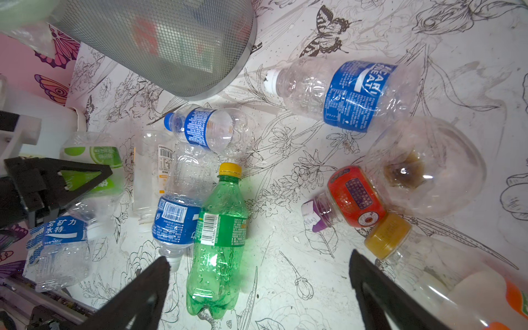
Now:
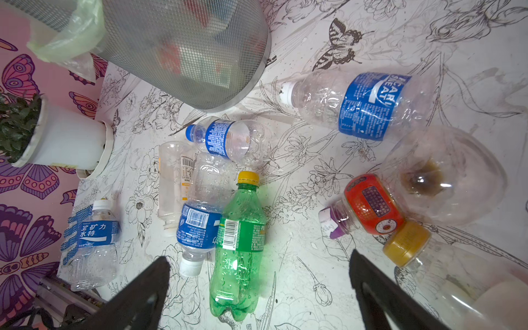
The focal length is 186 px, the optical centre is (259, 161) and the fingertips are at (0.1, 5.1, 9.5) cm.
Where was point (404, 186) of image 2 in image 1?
[387, 178]
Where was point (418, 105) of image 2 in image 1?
[403, 95]
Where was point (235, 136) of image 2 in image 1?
[217, 126]
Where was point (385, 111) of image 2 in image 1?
[371, 101]
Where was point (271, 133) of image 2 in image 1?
[254, 123]
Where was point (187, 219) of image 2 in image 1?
[163, 213]
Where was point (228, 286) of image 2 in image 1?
[206, 283]
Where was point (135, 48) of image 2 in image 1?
[106, 23]
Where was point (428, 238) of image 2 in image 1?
[408, 230]
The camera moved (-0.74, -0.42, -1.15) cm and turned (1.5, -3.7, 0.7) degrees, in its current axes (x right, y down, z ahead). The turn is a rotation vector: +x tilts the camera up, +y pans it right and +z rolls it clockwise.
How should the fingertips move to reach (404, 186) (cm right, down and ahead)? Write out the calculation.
Match in image 1: (387, 178)
Lens distortion: small
Without the rotation = (387, 178) rotated by (-1.5, 3.7, -0.7) degrees = (406, 182)
Disparity in y = 182 − 186 = -4 px, too small to triangulate
Estimated depth ≈ 16.9 cm
Right of the camera ≈ 13.3 cm
Down from the camera ≈ 2.1 cm
Offset = (right, down, depth) − fingertips = (13.3, 2.1, 16.9) − (0.1, 5.1, 9.5) = (13.2, -3.0, 7.4) cm
Is that point where the fingertips would close? no
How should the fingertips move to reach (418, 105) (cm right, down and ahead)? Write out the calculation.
Match in image 1: (403, 95)
Lens distortion: small, but non-square pixels can throw off triangulation
Estimated depth ≈ 17.0 cm
Right of the camera ≈ 14.6 cm
Down from the camera ≈ -4.8 cm
Offset = (right, down, depth) − fingertips = (14.6, -4.8, 17.0) − (0.1, 5.1, 9.5) = (14.5, -9.9, 7.5) cm
Is that point where the fingertips would close? no
